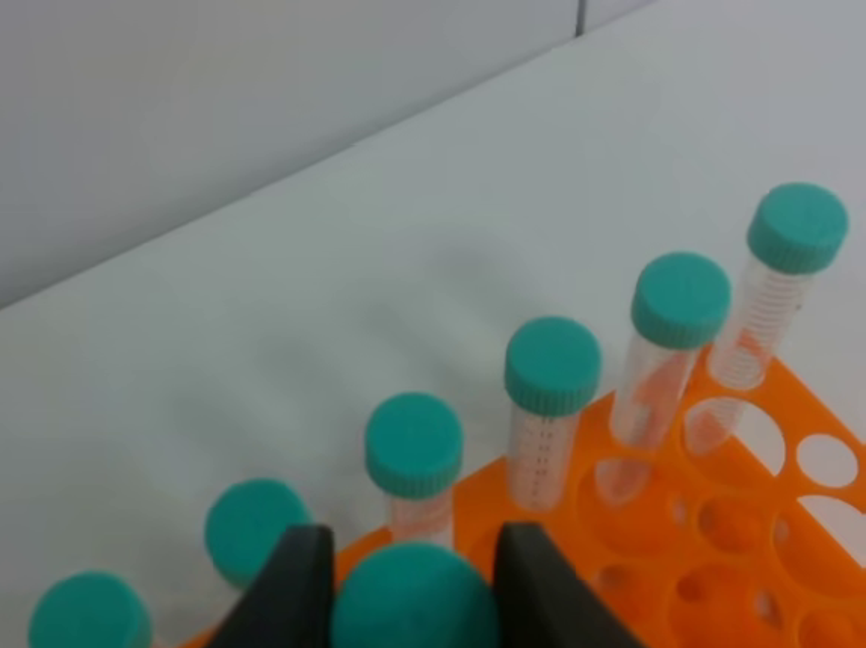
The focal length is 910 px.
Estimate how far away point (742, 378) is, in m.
0.282
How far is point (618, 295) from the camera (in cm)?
38.6
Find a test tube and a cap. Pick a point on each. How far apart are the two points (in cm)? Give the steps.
Test tube: at (414, 431), depth ≈ 19.9 cm
Cap: at (91, 635), depth ≈ 17.6 cm
Difference across the image ≈ 7.2 cm
Depth difference = 19.9 − 17.6 = 2.3 cm
Distance = √(difference across the image² + depth difference²) = √(7.2² + 2.3²) = 7.6 cm
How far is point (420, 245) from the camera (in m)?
0.403
